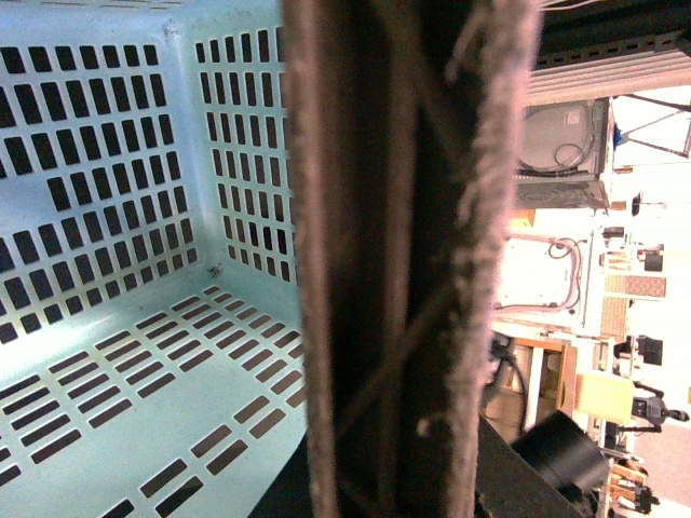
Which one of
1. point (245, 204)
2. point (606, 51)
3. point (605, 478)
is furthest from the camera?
point (606, 51)

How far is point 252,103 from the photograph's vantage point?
10.76 inches

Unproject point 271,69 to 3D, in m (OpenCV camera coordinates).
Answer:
(-0.044, -0.116, 0.255)

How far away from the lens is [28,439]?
0.780 feet

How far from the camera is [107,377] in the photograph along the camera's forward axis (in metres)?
0.272

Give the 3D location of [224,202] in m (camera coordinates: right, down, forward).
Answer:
(-0.092, -0.047, 0.330)

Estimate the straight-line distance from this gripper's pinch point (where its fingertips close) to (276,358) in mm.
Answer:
197

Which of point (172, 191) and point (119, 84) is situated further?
point (172, 191)

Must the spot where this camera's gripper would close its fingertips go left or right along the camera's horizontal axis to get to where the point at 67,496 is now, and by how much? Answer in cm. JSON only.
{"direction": "left", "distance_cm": 14.6}

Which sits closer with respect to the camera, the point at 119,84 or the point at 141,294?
the point at 119,84

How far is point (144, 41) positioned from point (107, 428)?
240 millimetres

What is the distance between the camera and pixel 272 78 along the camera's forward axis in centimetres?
25.7

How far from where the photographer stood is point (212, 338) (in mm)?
303

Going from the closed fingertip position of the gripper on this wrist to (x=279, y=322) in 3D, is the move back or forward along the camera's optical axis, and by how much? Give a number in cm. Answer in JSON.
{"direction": "forward", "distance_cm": 21.4}

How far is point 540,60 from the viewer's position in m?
0.708

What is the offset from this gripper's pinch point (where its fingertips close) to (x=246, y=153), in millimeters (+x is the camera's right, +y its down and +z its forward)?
(-76, -97, 194)

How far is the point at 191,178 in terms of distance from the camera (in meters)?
0.331

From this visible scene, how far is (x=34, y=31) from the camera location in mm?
236

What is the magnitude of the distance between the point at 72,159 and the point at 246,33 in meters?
0.133

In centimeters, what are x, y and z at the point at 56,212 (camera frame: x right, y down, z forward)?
(-18.2, -3.3, 27.0)

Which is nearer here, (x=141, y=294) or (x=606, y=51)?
(x=141, y=294)

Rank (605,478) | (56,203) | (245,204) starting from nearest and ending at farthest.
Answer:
(605,478)
(56,203)
(245,204)

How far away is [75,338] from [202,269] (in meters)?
0.103

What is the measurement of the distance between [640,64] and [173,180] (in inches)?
29.50

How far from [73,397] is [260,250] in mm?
151

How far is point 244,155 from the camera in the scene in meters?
0.298

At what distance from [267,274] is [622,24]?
2.207 feet
